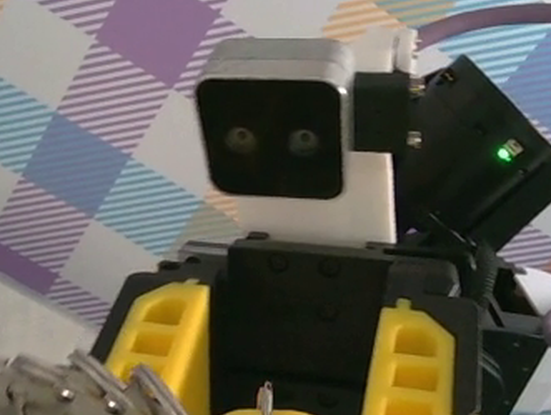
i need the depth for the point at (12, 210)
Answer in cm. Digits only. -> 71.3
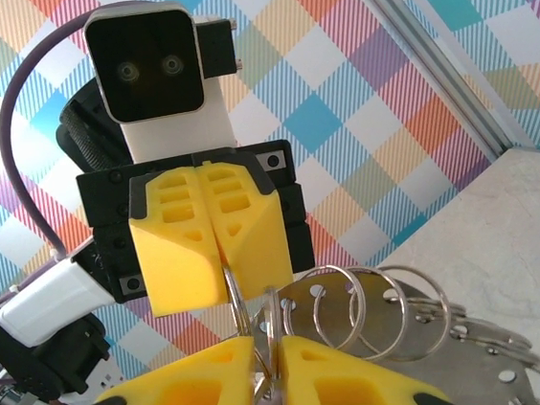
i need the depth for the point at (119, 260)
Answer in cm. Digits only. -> 17.2
